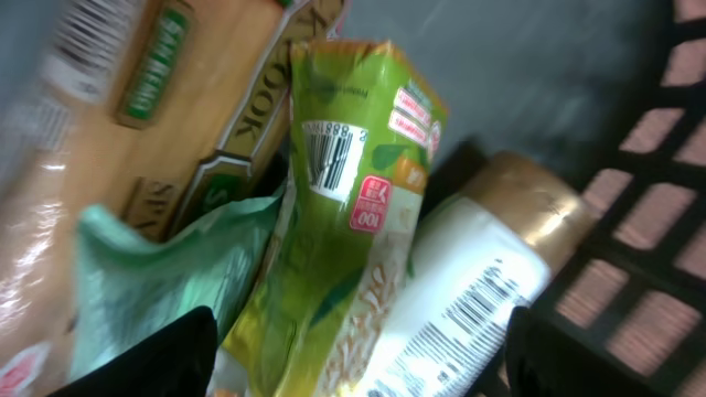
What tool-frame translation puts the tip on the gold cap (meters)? 0.064 to the right, 0.015 up, 0.054 forward
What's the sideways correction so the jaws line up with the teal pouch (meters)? 0.056 to the left
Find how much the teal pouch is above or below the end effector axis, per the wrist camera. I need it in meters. 0.009 up
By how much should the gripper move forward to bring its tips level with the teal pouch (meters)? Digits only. 0.008
